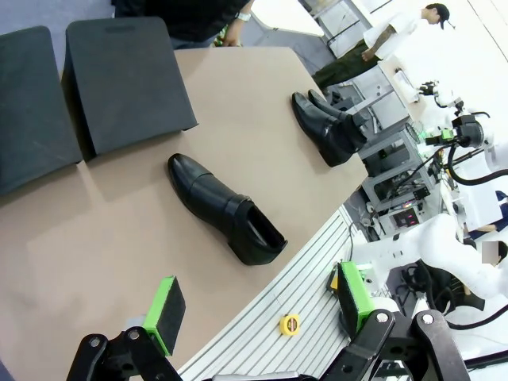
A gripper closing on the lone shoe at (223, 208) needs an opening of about 7.7 centimeters.
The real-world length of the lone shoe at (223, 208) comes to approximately 26.9 centimeters.
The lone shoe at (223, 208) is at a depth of 50.0 centimeters.
